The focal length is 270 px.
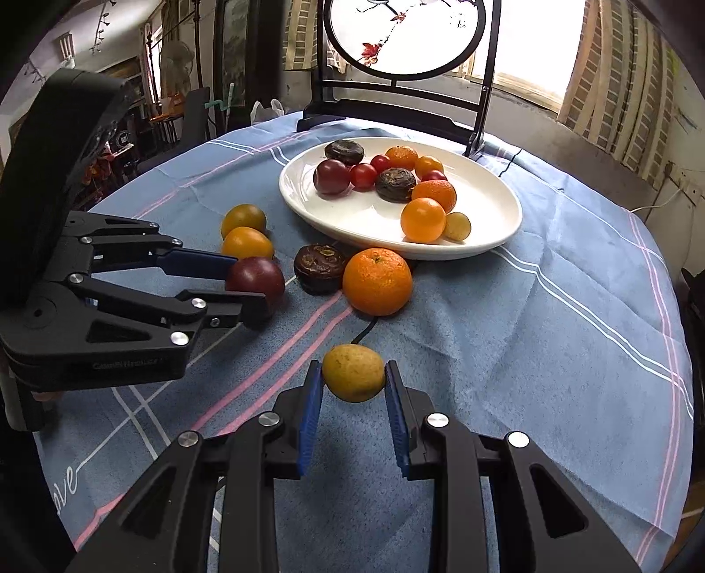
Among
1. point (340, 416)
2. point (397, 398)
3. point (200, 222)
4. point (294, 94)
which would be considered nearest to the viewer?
point (397, 398)

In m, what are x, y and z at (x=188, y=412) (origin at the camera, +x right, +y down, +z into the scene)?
(-0.097, 0.066, 0.128)

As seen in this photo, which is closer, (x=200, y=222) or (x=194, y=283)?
(x=194, y=283)

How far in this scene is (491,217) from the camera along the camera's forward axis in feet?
0.83

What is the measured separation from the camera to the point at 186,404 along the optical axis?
0.13 metres

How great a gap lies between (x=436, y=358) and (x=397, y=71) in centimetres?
49.0

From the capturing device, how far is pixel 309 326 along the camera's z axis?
0.579ft

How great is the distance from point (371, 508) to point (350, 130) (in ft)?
1.85

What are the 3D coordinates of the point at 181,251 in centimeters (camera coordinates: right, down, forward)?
(-10.4, -3.0, 13.9)

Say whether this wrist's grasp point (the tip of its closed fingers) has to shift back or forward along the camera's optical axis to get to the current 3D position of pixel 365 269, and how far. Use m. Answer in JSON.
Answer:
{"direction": "forward", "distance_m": 0.037}

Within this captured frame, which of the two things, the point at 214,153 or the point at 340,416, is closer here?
the point at 340,416

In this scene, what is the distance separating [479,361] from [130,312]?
191 mm

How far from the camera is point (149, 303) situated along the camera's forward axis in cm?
8.7

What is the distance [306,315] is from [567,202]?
46.8cm

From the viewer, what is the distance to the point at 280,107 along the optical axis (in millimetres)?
1046

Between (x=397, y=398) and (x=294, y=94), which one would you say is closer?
(x=397, y=398)

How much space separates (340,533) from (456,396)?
0.305 feet

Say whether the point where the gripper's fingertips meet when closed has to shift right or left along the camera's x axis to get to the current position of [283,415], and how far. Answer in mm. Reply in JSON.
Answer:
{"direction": "left", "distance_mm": 25}

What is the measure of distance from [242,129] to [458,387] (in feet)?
2.02

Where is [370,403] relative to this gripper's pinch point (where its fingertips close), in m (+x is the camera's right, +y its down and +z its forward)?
(0.008, 0.021, 0.014)

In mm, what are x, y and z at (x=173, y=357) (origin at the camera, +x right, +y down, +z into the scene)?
(-64, 20, 79)

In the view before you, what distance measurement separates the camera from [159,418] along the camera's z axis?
0.12 metres

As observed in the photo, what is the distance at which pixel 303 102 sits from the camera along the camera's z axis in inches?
49.51

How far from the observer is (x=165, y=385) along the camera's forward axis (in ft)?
0.45

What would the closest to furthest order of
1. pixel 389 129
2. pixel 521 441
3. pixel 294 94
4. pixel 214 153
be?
pixel 521 441, pixel 214 153, pixel 389 129, pixel 294 94

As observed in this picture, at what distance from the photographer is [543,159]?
0.77m

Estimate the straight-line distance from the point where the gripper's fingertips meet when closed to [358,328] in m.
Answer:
0.05
